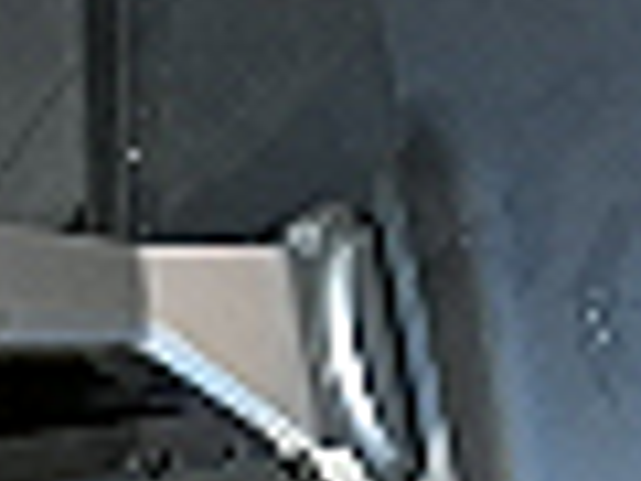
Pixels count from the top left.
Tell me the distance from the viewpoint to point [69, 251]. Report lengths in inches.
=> 10.3in.
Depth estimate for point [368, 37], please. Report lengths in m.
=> 0.508m.
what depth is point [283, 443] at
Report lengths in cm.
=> 33.0cm.
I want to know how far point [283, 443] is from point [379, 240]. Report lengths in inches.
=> 4.3in.
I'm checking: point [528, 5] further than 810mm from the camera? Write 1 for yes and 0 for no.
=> 0
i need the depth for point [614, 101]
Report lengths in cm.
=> 41.0cm.
